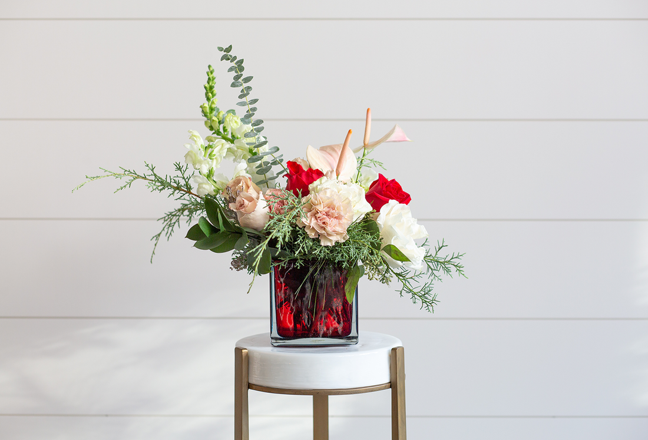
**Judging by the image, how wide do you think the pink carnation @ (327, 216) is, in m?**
About 0.074 m, judging by the image.

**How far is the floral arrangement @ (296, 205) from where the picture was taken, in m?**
The floral arrangement @ (296, 205) sits about 0.987 m away.

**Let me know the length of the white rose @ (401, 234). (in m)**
I'd guess 0.101 m.

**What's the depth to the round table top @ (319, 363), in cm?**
I'd estimate 100.8 cm.

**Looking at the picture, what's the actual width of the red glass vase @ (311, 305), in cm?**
It's about 14.0 cm across.

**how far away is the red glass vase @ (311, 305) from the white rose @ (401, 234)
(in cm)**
Around 16.9 cm, point to point.

